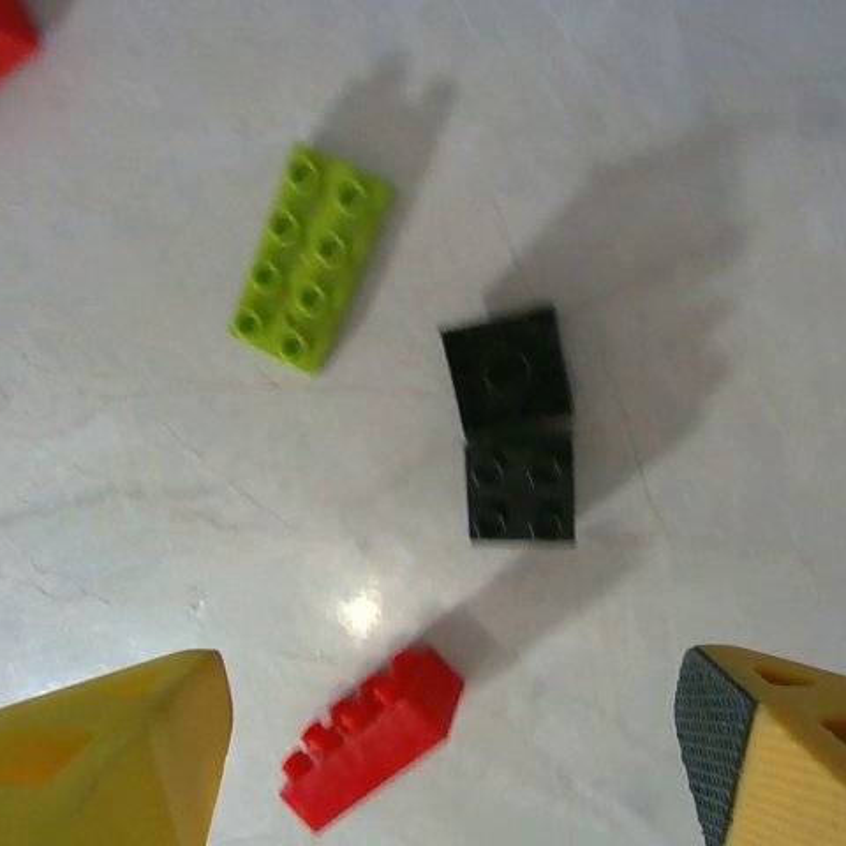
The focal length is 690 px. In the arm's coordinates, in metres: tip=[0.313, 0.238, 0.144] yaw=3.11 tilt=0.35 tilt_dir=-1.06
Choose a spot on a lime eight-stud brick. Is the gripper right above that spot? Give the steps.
Lime eight-stud brick: pixel (332, 203)
Where the gripper would land: (522, 488)
Gap right in the image ≈ -0.057 m
Gap up in the image ≈ 0.082 m
Image right, in the arm's axes = (cos(yaw), sin(yaw)) = (cos(3.11), sin(3.11)) = (-1.000, 0.032)
Image up, in the arm's axes = (-sin(yaw), cos(yaw)) = (-0.032, -1.000)
Move = gap right × image right + gap up × image up = -0.057 × (-1.000, 0.032) + 0.082 × (-0.032, -1.000) = (0.054, -0.084) m
Goal = tip + move = (0.313, 0.238) + (0.054, -0.084) = (0.367, 0.154) m
Length of the move = √(0.054² + (-0.084)²) = 0.100 m
Lined up (within 0.02 m)? 0.100 ≥ 0.02, so no
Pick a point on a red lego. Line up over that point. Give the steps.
Red lego: pixel (399, 714)
Where the gripper would land: (522, 488)
Gap right in the image ≈ -0.037 m
Gap up in the image ≈ -0.072 m
Image right, in the arm's axes = (cos(yaw), sin(yaw)) = (cos(3.11), sin(3.11)) = (-1.000, 0.032)
Image up, in the arm's axes = (-sin(yaw), cos(yaw)) = (-0.032, -1.000)
Move = gap right × image right + gap up × image up = -0.037 × (-1.000, 0.032) + (-0.072) × (-0.032, -1.000) = (0.039, 0.071) m
Goal = tip + move = (0.313, 0.238) + (0.039, 0.071) = (0.352, 0.309) m
Length of the move = √(0.039² + 0.071²) = 0.081 m
Lined up before moving (within 0.02 m)? 0.081 ≥ 0.02, so no
